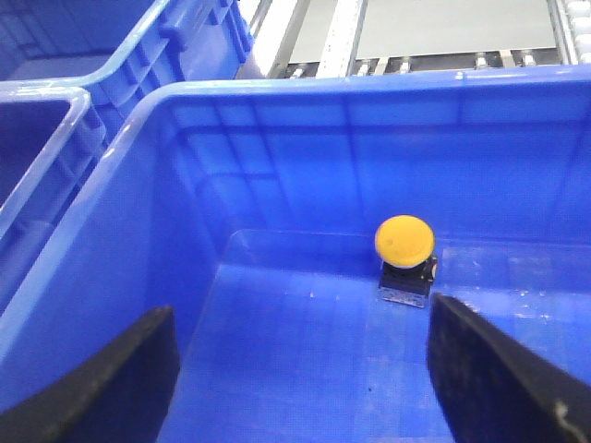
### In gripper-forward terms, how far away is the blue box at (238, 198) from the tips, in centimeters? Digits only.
26.6

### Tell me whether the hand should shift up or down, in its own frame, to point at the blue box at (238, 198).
down

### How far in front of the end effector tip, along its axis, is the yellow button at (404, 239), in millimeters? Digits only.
167

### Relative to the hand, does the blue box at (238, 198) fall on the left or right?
left

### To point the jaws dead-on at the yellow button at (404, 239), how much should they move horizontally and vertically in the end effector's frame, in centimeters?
7.0 right, 4.8 down

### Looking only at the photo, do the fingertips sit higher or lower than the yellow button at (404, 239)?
lower

